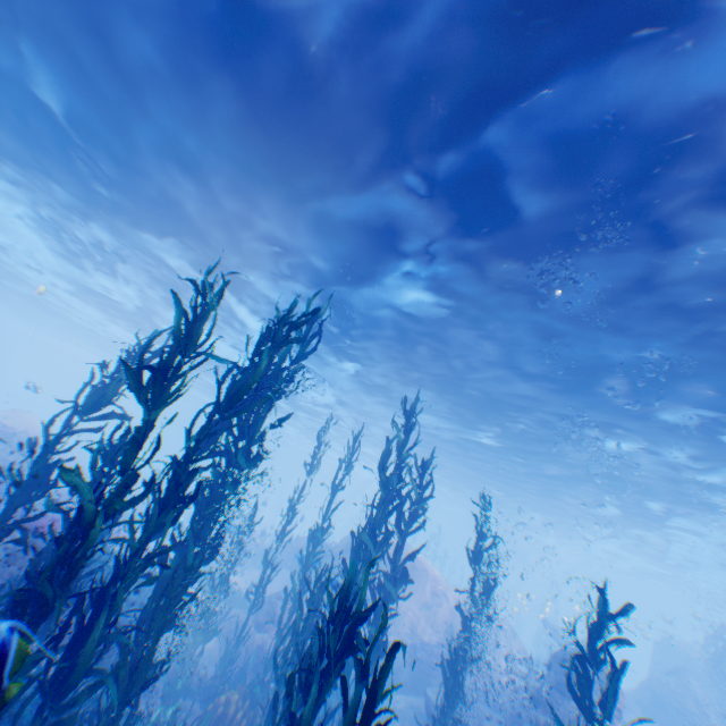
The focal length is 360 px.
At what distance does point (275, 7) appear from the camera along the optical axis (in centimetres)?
627

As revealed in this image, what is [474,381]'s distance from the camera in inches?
635

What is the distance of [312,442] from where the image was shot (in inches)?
2076

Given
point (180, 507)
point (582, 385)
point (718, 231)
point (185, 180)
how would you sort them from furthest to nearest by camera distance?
point (582, 385) > point (185, 180) > point (718, 231) > point (180, 507)

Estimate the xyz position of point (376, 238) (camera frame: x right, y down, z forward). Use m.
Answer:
(0.37, -3.56, 10.41)

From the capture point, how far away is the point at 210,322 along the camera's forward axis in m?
22.2

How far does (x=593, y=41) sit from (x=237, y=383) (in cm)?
706

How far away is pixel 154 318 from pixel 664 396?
2864 centimetres

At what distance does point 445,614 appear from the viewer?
60.1ft

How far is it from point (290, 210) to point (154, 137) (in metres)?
4.11

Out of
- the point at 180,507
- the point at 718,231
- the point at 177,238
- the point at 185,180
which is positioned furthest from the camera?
the point at 177,238

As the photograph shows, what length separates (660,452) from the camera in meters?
15.5

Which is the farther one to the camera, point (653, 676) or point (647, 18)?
point (653, 676)

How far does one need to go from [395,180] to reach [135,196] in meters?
10.2

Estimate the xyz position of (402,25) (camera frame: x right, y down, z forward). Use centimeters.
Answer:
(63, -543, 584)

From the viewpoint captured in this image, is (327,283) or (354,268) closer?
(354,268)

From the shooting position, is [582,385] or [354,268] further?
[582,385]

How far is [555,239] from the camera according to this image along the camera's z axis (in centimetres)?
829

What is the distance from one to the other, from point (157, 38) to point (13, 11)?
392cm

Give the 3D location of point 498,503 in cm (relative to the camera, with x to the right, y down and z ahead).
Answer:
(1510, 1561, 4044)

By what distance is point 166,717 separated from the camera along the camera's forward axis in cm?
702

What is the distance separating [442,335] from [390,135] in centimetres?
755

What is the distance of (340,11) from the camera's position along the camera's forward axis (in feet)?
19.6
